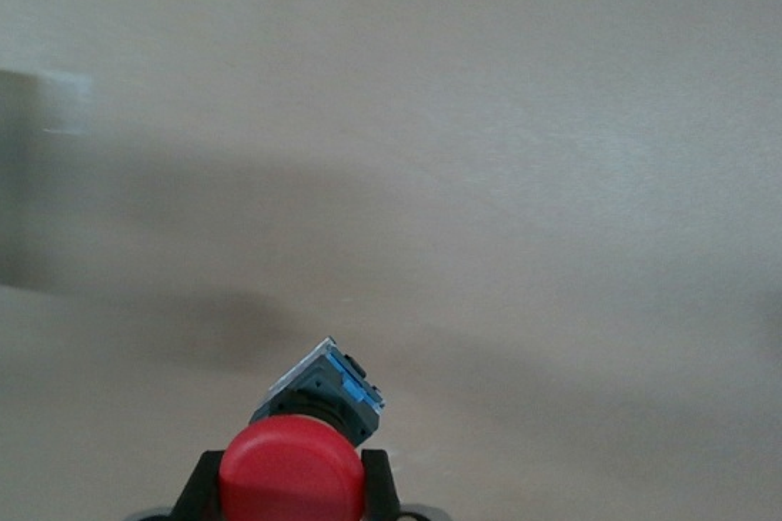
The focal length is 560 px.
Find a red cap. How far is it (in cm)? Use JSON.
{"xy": [291, 474], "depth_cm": 13.7}
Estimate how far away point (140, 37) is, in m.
0.27
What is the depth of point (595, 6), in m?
0.25
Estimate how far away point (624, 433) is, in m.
0.29
